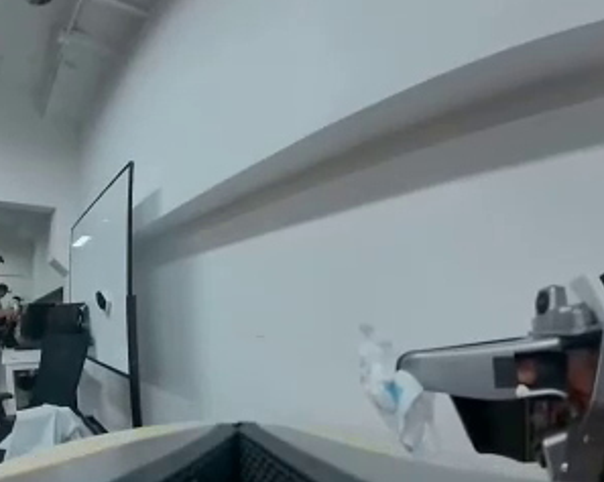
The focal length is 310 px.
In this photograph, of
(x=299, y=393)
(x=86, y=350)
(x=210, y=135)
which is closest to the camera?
(x=299, y=393)

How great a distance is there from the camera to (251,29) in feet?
3.161

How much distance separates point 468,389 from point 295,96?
791 millimetres

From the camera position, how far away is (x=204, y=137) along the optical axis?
1.058 meters

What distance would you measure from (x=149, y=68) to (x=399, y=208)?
162.5cm

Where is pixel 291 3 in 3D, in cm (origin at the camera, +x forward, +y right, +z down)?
(85.3, 0.0, -74.1)

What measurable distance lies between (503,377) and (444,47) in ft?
2.078

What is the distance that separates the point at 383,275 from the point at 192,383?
0.968 meters

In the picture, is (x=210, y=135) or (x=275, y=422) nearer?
(x=275, y=422)

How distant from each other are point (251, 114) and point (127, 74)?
160.8 cm

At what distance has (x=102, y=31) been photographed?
175.2cm

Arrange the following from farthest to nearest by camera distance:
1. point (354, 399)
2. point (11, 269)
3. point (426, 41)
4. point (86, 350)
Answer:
point (11, 269) > point (86, 350) > point (354, 399) > point (426, 41)

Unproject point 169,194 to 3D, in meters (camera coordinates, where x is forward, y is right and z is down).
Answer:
(1.175, -0.532, -0.203)

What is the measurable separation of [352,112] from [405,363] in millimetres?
607

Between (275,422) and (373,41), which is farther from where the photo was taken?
(275,422)

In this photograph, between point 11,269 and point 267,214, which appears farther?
point 11,269

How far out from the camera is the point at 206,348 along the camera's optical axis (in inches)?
45.69

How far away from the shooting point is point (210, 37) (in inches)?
44.60

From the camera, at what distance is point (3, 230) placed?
12.482ft

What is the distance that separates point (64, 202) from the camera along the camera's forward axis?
243.5 cm

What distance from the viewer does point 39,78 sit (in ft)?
6.872

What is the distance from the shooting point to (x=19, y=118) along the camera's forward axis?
216.4cm

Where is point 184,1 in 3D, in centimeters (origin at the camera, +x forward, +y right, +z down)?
(137.4, -56.1, -132.1)
